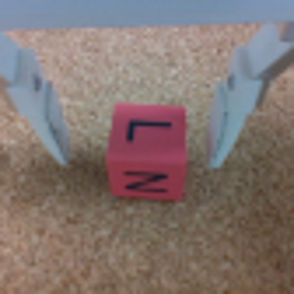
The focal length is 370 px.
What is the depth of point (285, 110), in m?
0.223
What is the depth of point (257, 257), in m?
0.166
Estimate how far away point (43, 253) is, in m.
0.166
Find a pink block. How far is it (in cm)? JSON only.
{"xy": [145, 159], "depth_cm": 15.7}
